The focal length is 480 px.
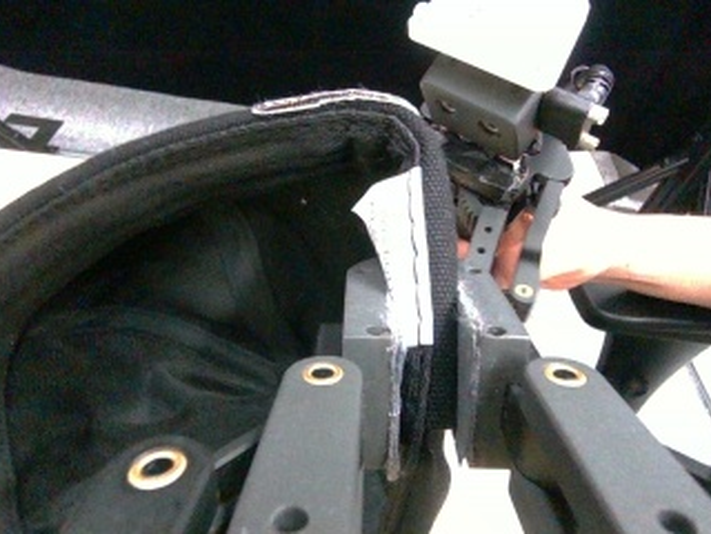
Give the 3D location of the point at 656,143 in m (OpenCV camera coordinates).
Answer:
(1.035, -0.424, 1.612)

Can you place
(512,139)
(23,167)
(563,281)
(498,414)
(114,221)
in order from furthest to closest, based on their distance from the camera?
(23,167) > (563,281) > (512,139) > (114,221) > (498,414)

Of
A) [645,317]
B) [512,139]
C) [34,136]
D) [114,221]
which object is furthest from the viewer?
[34,136]

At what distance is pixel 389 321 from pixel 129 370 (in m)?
0.134

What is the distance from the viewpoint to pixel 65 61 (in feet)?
4.731

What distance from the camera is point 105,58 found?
143.6 centimetres

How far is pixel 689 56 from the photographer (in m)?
1.366

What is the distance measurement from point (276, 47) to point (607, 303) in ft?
4.225

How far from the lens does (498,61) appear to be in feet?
0.543

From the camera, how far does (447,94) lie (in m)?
0.187

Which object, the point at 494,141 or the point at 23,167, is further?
the point at 23,167

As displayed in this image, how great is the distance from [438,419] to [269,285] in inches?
4.13

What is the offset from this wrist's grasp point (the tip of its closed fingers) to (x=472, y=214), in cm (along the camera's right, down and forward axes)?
(3.6, -2.9, 8.8)

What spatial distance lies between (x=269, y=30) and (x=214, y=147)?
4.612 feet

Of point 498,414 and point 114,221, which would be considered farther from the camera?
point 114,221

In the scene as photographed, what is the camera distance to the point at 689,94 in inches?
57.17

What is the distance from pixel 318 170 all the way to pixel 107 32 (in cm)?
154.9

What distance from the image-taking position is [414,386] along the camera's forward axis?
9.3 centimetres

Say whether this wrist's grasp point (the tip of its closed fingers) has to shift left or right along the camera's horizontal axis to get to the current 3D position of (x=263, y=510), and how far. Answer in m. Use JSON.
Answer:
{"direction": "left", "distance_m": 0.023}

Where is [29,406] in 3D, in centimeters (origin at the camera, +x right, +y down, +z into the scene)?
(-11.1, 4.8, 16.8)

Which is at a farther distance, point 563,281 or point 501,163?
point 563,281

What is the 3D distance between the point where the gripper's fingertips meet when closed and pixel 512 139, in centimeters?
10.2

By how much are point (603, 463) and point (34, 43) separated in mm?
1761

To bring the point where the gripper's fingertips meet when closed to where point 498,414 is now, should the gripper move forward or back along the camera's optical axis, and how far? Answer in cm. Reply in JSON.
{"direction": "back", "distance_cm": 3.1}

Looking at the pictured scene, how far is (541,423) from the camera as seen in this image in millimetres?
66

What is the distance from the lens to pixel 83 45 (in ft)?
4.587

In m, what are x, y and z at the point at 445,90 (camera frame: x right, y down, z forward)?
(0.035, -0.069, 0.187)
